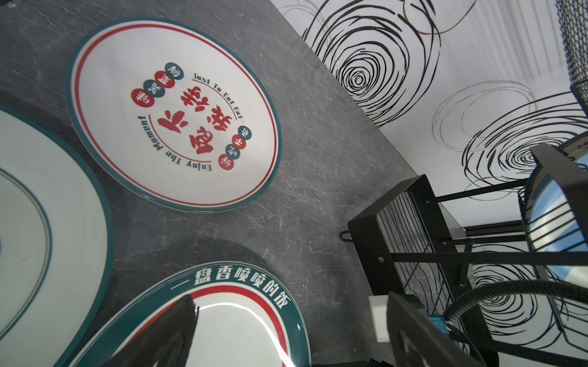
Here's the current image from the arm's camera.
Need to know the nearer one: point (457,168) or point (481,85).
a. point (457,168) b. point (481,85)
b. point (481,85)
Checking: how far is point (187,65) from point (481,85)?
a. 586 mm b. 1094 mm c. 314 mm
a. 586 mm
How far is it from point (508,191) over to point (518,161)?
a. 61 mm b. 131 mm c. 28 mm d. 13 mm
b. 131 mm
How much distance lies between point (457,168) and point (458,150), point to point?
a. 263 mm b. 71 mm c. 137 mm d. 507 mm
b. 71 mm
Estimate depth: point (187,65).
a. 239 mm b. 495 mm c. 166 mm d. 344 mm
a. 239 mm
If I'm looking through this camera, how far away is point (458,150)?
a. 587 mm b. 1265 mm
a. 587 mm
